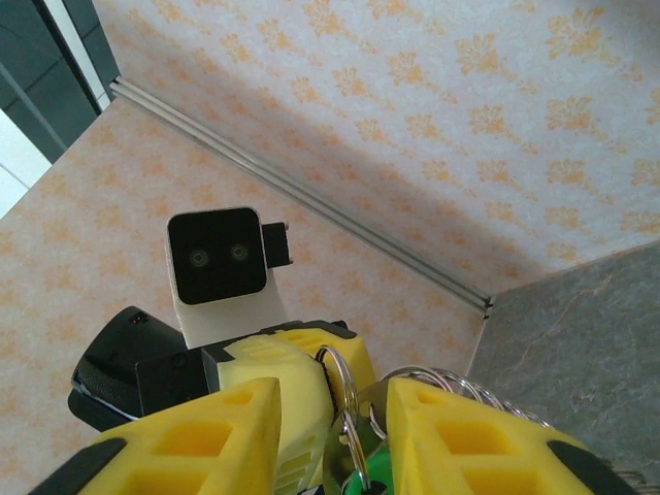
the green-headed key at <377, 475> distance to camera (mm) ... 96
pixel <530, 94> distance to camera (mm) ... 454
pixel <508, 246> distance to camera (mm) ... 723
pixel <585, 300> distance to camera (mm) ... 599
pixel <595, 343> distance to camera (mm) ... 536
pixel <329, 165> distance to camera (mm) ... 777
